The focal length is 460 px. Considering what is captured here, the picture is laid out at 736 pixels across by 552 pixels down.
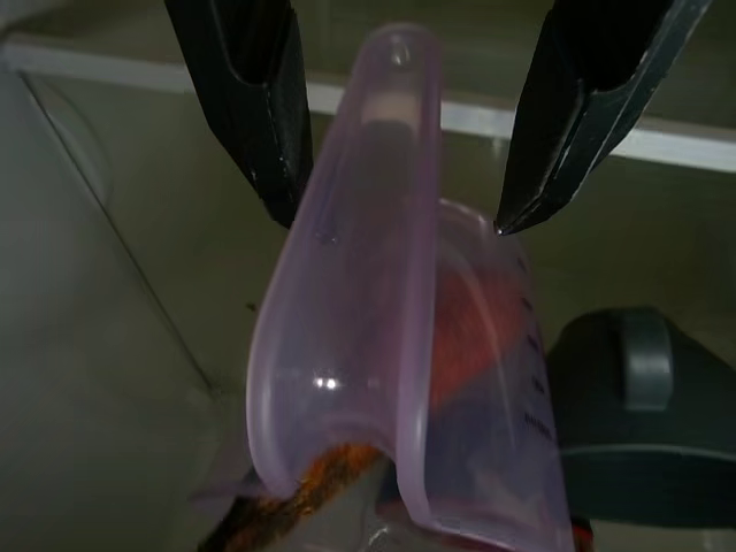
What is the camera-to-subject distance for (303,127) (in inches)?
3.43

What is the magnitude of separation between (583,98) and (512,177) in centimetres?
3.0

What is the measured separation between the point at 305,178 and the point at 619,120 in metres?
0.055

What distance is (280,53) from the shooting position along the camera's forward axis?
7.1 cm

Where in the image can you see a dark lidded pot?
(631, 404)

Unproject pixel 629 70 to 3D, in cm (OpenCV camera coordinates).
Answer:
(3.6, -3.0, 6.2)

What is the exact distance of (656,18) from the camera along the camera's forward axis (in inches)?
2.28

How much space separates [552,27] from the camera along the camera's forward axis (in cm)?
7.5

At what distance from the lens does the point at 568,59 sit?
2.76 inches

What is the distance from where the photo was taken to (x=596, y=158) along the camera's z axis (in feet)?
0.247

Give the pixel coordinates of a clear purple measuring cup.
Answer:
(392, 345)

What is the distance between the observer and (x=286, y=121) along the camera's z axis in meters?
0.078

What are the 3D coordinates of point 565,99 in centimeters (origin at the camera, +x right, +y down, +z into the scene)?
(3.1, -2.9, 7.1)

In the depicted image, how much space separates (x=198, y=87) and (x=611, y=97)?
0.062 metres

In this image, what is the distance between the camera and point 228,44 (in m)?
0.064
